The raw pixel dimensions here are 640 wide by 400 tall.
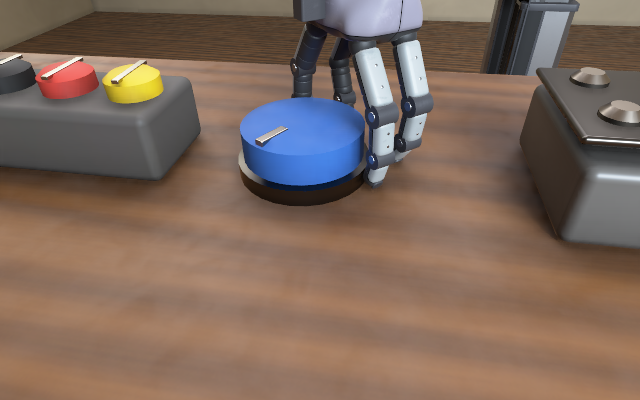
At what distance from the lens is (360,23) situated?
27.3cm

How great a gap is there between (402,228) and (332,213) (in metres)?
0.052

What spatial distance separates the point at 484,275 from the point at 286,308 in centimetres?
12.4

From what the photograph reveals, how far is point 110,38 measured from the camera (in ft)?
11.022

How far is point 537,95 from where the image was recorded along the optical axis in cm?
34.2

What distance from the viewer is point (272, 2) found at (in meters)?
3.753

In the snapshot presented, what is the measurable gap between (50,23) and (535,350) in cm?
443.7

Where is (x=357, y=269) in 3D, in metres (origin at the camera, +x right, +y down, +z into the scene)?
(0.024, 0.044, 0.265)

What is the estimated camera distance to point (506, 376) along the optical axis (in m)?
0.207

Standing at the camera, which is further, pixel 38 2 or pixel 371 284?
pixel 38 2

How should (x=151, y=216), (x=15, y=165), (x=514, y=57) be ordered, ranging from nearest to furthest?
(x=151, y=216), (x=15, y=165), (x=514, y=57)

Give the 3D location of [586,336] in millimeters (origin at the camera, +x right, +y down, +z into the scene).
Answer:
(142, 73, 224)

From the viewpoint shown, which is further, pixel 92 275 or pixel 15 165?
pixel 15 165

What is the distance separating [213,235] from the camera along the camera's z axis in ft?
0.962

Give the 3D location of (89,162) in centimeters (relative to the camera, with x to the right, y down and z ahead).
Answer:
(-18.8, -3.1, 34.2)

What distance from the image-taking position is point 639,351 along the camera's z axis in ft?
0.710

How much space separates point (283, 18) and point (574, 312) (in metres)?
3.932

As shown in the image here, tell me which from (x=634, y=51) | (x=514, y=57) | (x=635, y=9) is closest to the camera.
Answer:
(x=514, y=57)

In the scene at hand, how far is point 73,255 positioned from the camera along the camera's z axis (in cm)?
28.0

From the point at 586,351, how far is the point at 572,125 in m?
0.132

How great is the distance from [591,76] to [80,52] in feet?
11.668

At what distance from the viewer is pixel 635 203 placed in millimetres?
250

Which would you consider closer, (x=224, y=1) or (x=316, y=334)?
(x=316, y=334)
